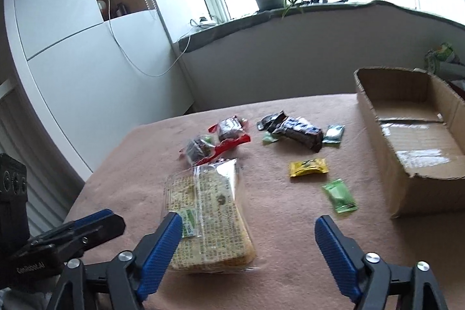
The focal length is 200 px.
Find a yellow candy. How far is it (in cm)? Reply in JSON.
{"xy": [316, 165], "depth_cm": 22.9}
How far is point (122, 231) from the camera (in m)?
0.132
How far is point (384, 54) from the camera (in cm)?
56.6
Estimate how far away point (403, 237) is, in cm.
13.4
